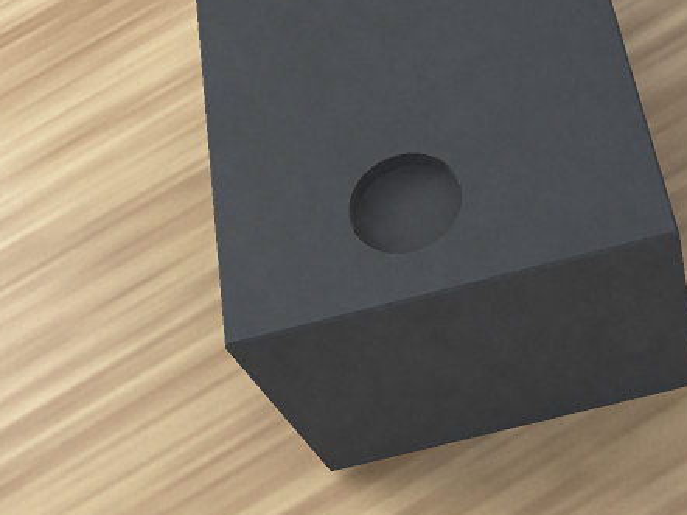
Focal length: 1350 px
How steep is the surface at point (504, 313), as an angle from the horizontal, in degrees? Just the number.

90

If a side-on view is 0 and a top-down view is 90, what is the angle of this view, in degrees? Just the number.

57

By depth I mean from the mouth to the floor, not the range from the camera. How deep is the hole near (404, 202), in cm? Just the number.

0.4

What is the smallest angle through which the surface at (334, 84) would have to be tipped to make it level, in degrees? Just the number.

0

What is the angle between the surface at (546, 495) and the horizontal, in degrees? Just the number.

0

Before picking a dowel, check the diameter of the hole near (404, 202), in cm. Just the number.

1.9

